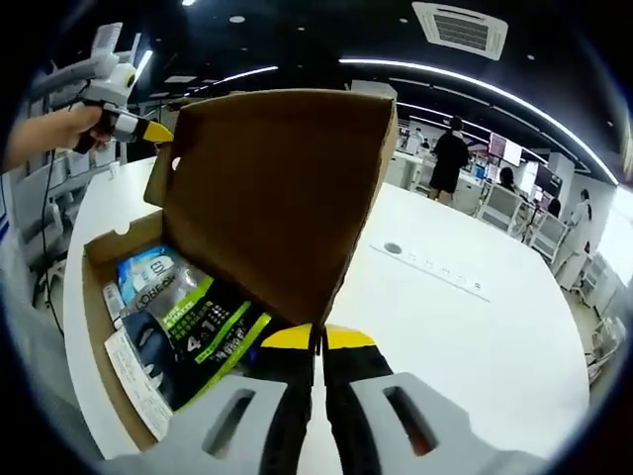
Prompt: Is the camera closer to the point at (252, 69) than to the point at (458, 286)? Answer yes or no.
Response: no

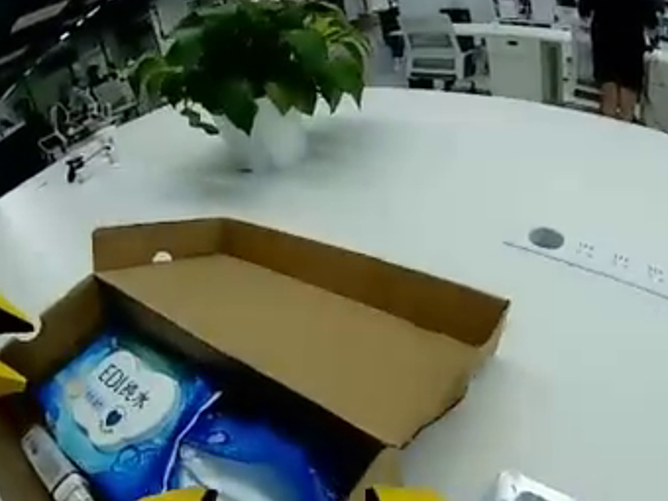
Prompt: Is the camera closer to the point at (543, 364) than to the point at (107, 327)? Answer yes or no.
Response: yes

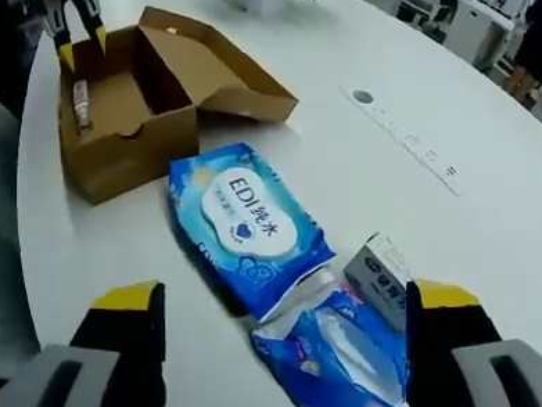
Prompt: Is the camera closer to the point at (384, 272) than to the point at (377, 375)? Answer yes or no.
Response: no

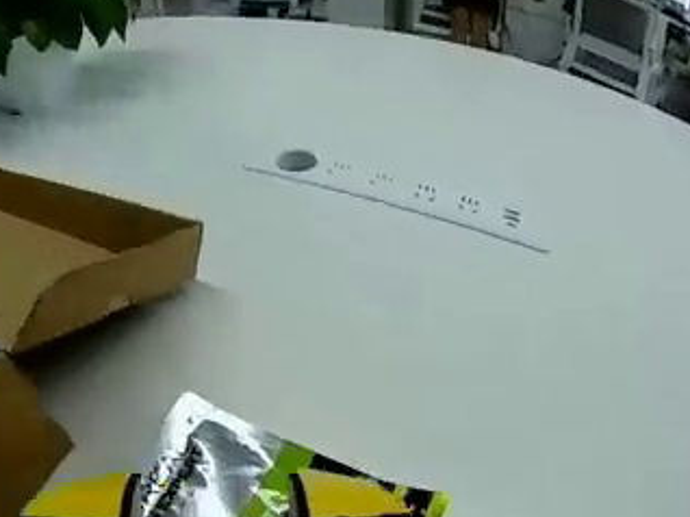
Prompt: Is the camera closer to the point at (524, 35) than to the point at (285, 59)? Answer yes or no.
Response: no

